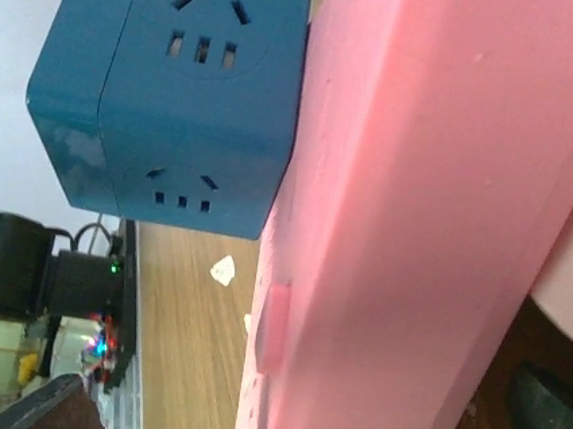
which is deeper the salmon-pink socket at (448, 232) or the plug at (178, 84)
Answer in a sentence.

Between the salmon-pink socket at (448, 232) and the plug at (178, 84), the one lying at greater depth is the plug.

How far away does point (279, 208) sit from the point where this was shot in millimetres? Answer in a sentence.

The camera depth at point (279, 208) is 125 mm.

what depth is point (484, 12) at
I need it in millimetres. Answer in a sentence.

In this image, the depth of point (484, 12) is roughly 54 mm.

is point (148, 300) behind point (93, 170) depth-wise

Yes

I need to know which of point (278, 186) and point (383, 261) is farther from the camera. Answer in a sentence.

Comparing how far point (278, 186) and point (383, 261) are from the camera, the farther is point (278, 186).

